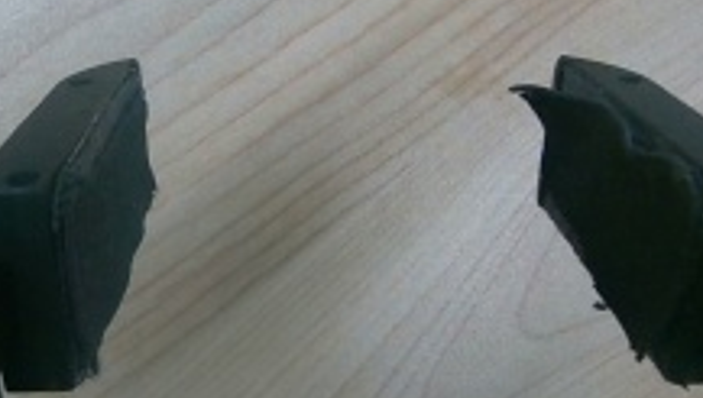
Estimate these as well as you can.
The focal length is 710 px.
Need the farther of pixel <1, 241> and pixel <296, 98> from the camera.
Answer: pixel <296, 98>
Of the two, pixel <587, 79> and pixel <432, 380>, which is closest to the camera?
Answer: pixel <587, 79>
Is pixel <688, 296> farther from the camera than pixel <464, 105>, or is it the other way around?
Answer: pixel <464, 105>
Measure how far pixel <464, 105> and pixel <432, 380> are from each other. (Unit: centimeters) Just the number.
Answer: 6
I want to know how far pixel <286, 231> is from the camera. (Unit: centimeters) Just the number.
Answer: 16
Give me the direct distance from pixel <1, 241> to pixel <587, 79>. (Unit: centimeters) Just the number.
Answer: 8
